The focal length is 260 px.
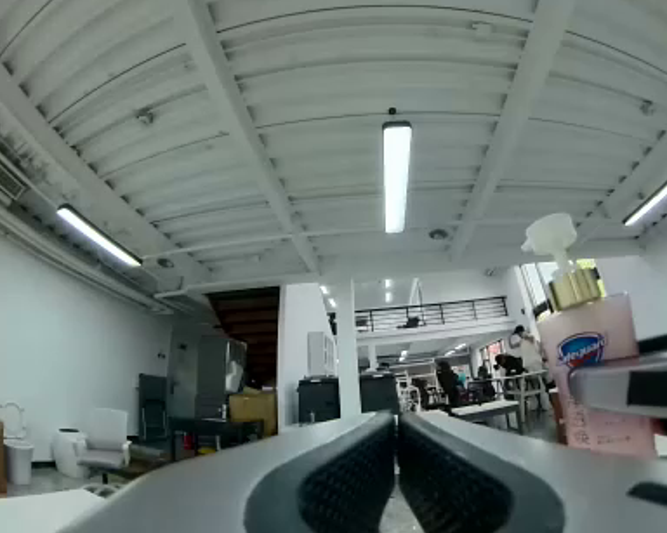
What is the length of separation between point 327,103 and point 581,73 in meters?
1.89

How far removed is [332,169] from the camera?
2.31 metres

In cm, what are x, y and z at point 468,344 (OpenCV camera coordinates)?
(303.8, 181.2, 528.2)

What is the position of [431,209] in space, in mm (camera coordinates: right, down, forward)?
(1077, -660, 2753)

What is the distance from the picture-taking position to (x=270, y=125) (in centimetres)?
192.2

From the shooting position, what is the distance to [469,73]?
54.80 inches

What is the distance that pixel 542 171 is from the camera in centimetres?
202.4

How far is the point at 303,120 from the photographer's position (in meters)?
1.88

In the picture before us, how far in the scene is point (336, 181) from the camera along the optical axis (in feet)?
8.06

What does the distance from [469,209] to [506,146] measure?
3.186 feet

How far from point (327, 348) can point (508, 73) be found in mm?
4787

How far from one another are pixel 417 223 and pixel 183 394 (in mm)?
5731

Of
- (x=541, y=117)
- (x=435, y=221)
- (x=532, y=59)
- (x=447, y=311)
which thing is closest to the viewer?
(x=532, y=59)

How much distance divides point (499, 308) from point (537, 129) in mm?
4463

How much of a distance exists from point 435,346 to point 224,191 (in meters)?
5.18

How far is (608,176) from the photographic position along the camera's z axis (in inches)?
73.12

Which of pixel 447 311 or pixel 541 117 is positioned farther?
pixel 447 311

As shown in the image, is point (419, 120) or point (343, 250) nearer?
point (419, 120)

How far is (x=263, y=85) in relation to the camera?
1.63m

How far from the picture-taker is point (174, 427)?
269.8 centimetres

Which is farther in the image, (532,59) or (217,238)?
(217,238)

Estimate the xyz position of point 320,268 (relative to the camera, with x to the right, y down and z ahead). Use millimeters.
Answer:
(-186, 24, 3729)

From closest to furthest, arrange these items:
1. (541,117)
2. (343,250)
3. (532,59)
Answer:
(532,59) → (541,117) → (343,250)
